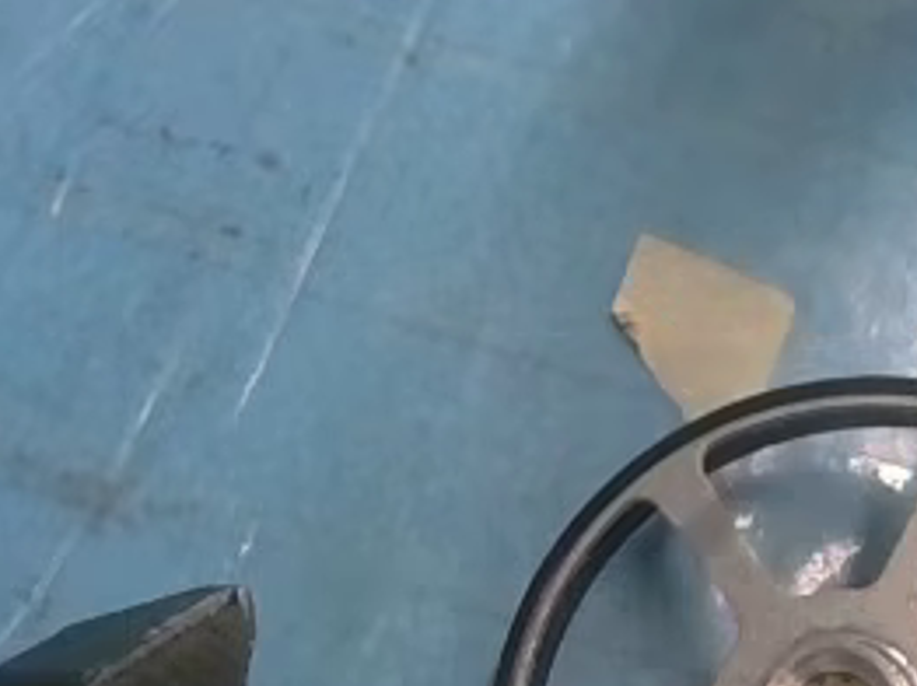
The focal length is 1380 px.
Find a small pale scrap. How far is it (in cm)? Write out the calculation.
Pixel: (701, 316)
Opposite edges: (613, 303), (776, 368)
Size in pixels = √((776 - 613)² + (368 - 303)²) = 175 px
Physical size ≈ 2.4 cm
Depth = focal length × physical size / size in pixels = 1380 × 2.4 / 175 = 18.9 cm
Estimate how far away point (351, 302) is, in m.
0.195
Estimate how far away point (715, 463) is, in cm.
17.2
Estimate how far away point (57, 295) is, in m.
0.199
